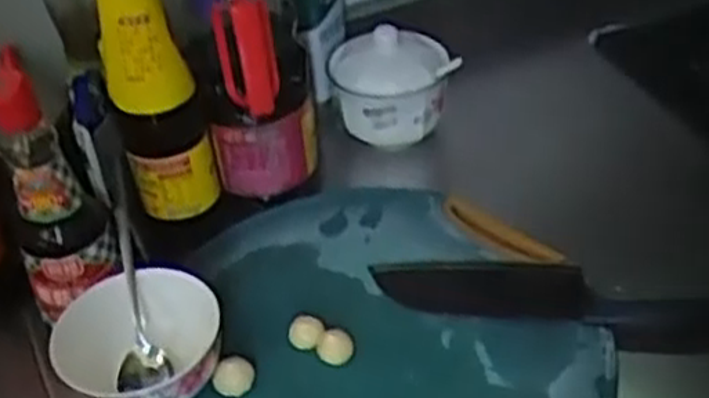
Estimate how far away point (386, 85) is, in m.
0.841
